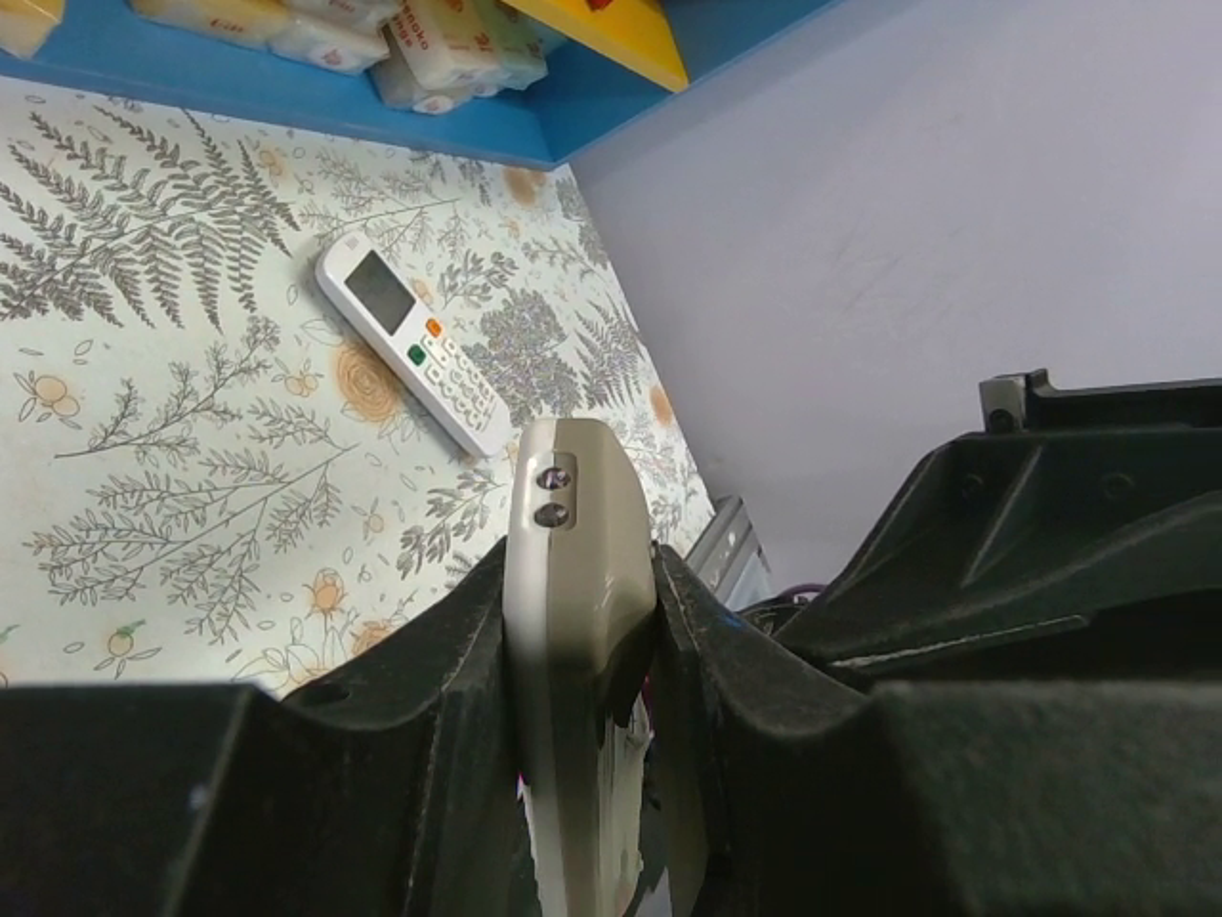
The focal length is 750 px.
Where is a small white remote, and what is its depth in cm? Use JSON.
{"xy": [358, 277], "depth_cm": 38.3}
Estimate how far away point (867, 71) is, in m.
0.62
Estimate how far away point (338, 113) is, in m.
0.42
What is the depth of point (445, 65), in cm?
43.8
